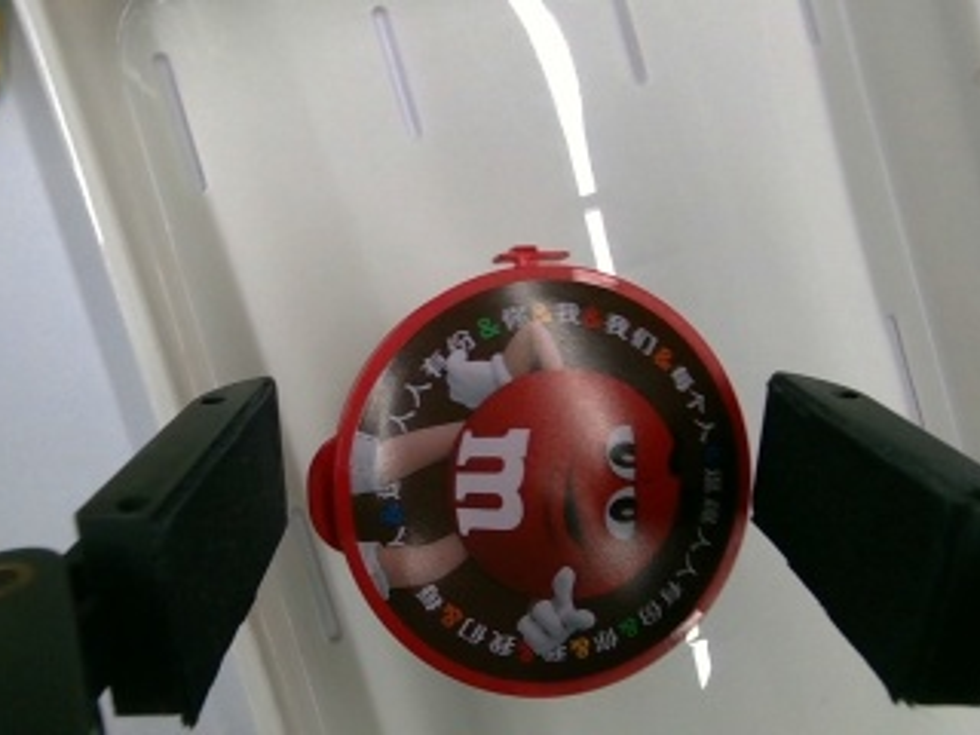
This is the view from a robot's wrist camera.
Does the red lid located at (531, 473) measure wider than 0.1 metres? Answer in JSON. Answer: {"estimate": false}
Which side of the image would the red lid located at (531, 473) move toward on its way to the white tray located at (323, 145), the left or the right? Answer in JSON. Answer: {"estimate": "left"}
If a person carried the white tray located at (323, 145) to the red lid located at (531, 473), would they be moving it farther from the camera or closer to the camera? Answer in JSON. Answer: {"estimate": "closer"}
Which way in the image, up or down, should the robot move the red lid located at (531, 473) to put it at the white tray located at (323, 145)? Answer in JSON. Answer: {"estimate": "up"}
